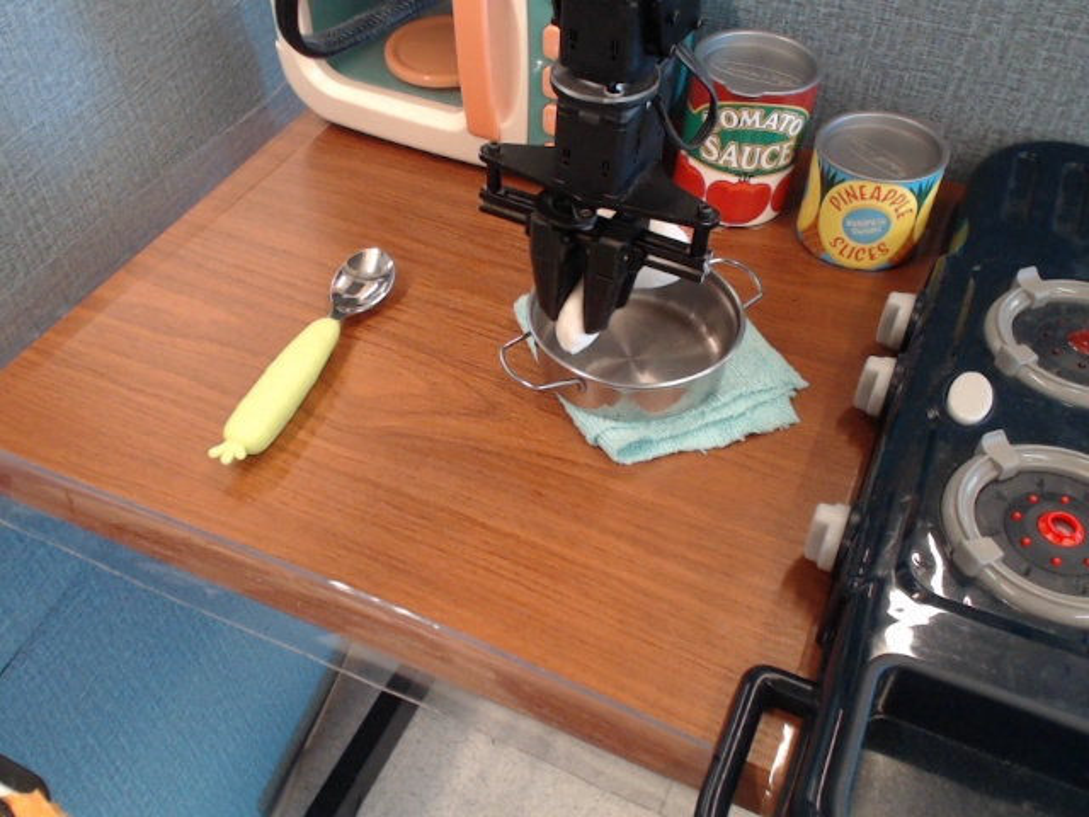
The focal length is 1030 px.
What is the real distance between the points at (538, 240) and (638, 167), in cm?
5.0
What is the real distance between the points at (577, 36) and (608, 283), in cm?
9.9
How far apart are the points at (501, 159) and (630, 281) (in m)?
0.08
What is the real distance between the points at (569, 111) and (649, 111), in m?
0.03
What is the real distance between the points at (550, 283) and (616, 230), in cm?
4.1
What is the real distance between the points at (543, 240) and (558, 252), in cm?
0.9
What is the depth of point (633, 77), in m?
0.37
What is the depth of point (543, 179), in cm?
40.9
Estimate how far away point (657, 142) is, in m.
0.42
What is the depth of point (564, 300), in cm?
45.4
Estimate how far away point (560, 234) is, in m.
0.42
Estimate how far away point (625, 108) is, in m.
0.37
